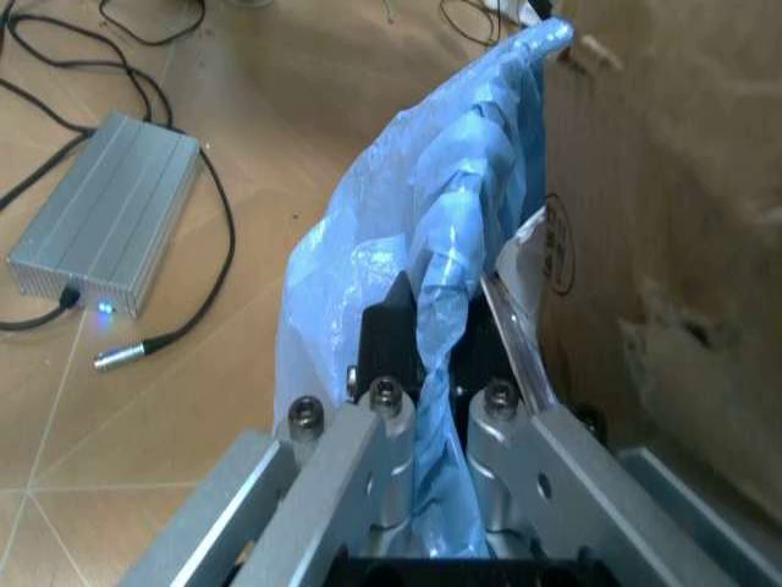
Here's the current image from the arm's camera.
Prompt: Sanity check: how long is the grey metal box at pixel column 108, row 230 really? Reply in plain English.
Response: Approximately 242 millimetres.

Prompt: How far away does the grey metal box at pixel column 108, row 230 sit from the point where this was shot? Reply in plain English.
Response: Estimated at 511 millimetres.

